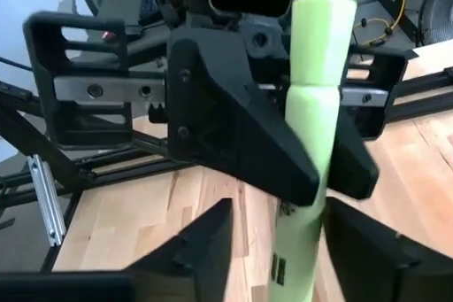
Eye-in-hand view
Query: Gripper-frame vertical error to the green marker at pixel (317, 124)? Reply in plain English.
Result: To bring the jaws onto the green marker at pixel (317, 124) vertically in the wrist view, the gripper should travel 3.5 centimeters up.
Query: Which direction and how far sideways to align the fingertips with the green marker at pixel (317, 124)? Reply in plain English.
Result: Relative to the jaws, the side-to-side position of the green marker at pixel (317, 124) is 0.9 centimeters to the right.
